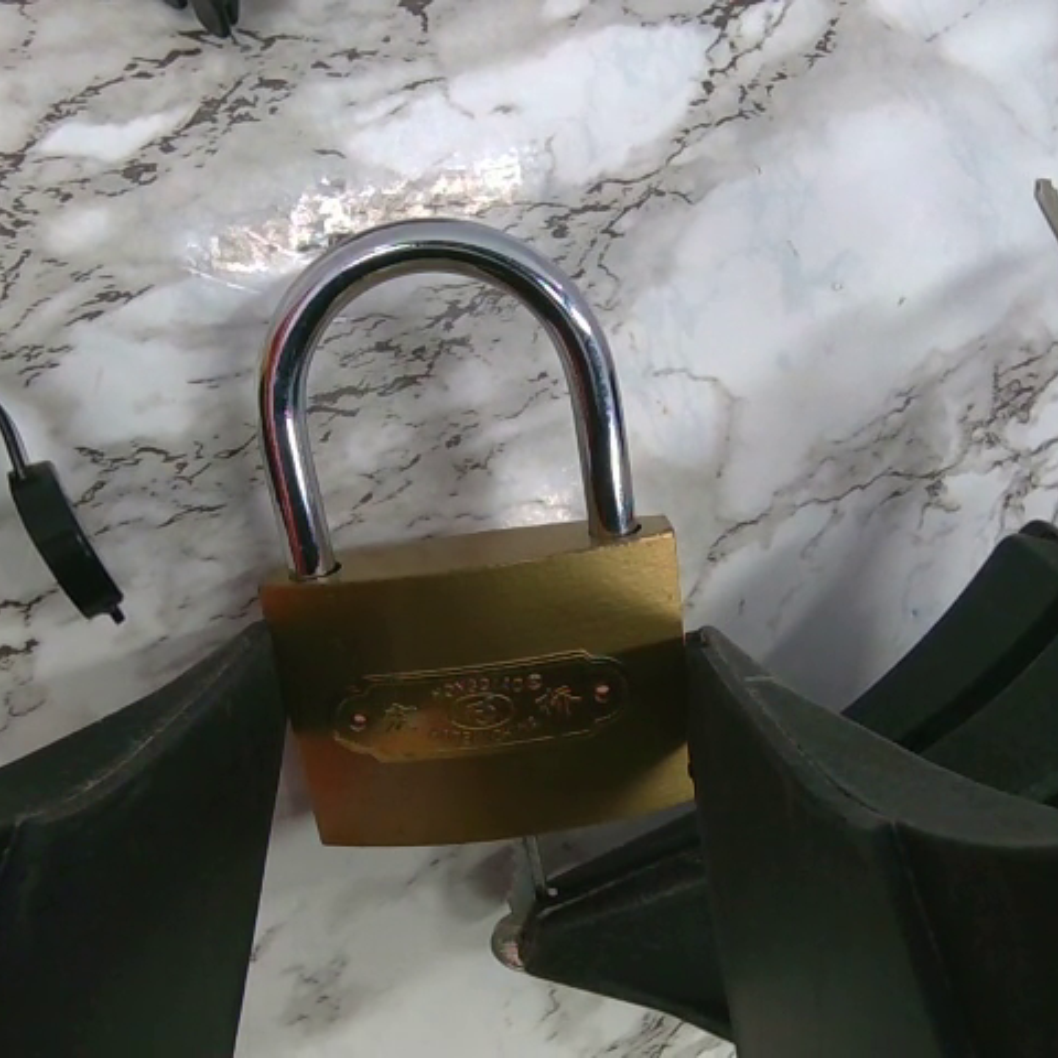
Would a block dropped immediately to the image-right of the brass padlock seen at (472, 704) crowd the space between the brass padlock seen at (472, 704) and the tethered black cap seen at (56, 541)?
No
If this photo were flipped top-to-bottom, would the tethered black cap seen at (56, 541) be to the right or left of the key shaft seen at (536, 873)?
Left
